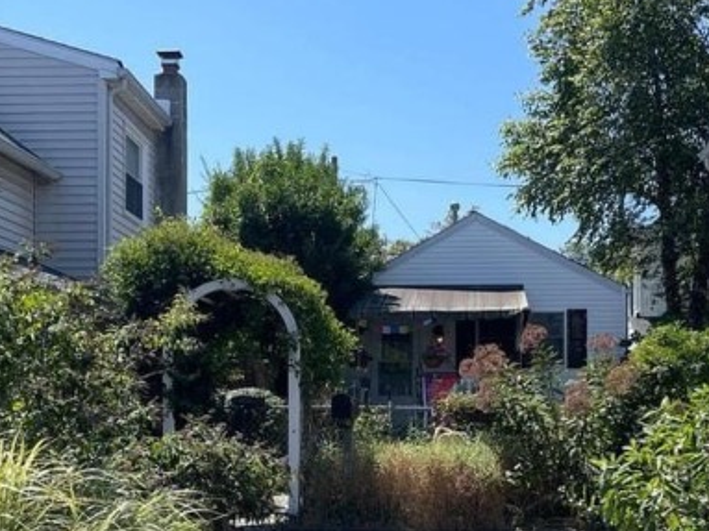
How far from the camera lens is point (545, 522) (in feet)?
34.3

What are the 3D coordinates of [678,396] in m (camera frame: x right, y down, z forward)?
(3.20, 1.29, 10.01)

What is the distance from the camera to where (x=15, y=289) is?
6294 mm

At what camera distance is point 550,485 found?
34.1 feet

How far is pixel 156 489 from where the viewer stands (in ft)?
20.6

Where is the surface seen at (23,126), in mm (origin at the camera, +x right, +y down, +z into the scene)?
(-5444, -2236, 17894)

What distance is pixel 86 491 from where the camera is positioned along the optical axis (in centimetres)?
565

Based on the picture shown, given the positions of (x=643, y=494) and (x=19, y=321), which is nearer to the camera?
(x=19, y=321)

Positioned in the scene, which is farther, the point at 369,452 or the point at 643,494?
the point at 369,452

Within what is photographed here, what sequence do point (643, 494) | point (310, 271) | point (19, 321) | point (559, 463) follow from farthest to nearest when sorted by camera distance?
point (310, 271) > point (559, 463) > point (643, 494) > point (19, 321)

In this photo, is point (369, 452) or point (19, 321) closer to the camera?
point (19, 321)

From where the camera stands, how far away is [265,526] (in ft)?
34.8

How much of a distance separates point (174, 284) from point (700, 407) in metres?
5.96

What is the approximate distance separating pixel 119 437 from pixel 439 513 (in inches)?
187

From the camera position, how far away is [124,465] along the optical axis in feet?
20.5

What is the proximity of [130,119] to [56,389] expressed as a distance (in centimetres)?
1354

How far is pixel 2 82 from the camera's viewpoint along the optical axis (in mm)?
17997

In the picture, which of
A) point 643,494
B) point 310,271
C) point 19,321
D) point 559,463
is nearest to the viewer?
point 19,321

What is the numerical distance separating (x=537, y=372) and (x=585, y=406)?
92cm

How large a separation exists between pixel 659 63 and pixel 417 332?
7.98 m

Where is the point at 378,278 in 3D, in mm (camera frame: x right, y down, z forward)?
(608, 350, 25537)

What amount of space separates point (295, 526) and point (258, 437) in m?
1.02

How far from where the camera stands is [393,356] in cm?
2454
